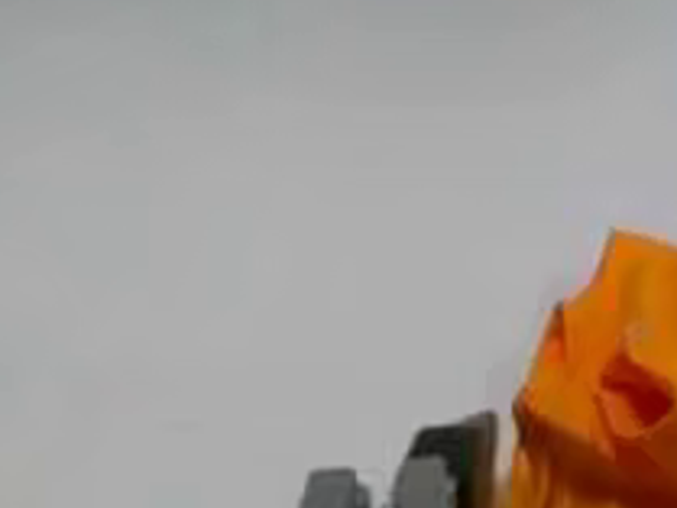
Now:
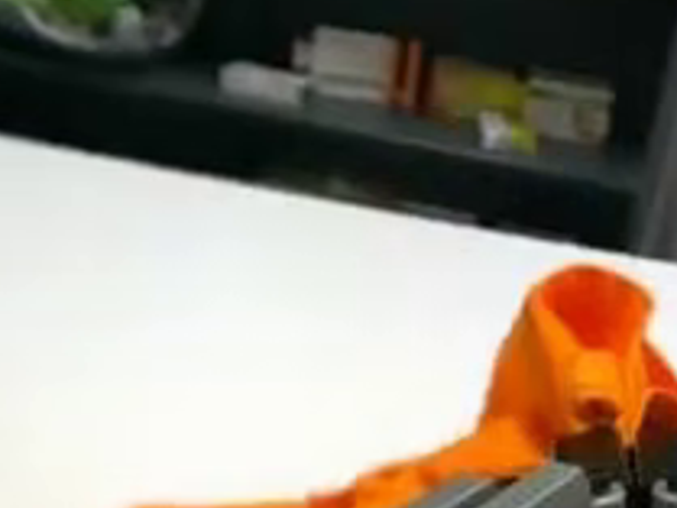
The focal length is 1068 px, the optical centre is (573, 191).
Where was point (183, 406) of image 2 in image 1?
[89, 105]
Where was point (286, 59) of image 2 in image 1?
out of view
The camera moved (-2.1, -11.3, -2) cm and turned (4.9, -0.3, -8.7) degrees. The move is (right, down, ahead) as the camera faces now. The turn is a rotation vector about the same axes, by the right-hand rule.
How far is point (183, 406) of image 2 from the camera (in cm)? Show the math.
Same point in image 1: (89, 105)
Lens distortion: small
Without the rotation = (89, 105) rotated by (-4.9, 0.3, 8.7) degrees = (110, 125)
Shift in y = 125 - 406 = -281 px
Pixels from centre = 125 - 191 = -66 px
Depth = (focal length * move down - pixels from centre * move ahead) / shift = (1068 * (-11.3) - (-66) * (-2)) / (-281) = (-12068.4 - 132) / (-281) = -12200.4 / (-281) = 43.4 cm
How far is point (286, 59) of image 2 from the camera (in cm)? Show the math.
Same point in image 1: out of view, so can't triangulate
Estimated depth: about 192.7 cm
